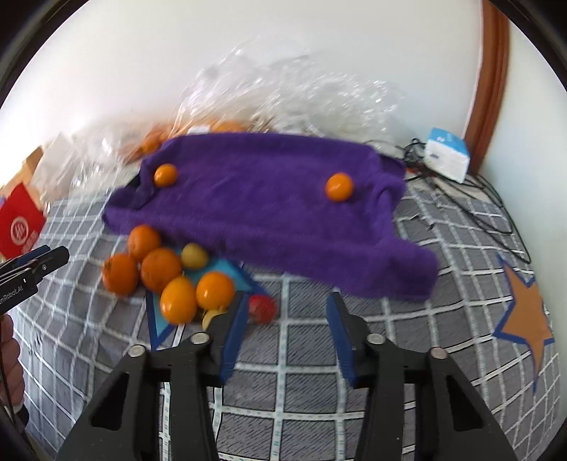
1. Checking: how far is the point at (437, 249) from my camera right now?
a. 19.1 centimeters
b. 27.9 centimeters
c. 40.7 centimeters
a
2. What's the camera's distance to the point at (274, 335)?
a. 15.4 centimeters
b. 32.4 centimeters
a
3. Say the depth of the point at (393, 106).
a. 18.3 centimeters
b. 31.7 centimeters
b
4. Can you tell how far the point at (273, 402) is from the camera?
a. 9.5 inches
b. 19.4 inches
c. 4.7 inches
c
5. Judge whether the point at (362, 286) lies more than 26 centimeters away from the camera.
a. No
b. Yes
a
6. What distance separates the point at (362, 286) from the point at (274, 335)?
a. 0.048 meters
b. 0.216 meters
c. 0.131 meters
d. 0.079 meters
d
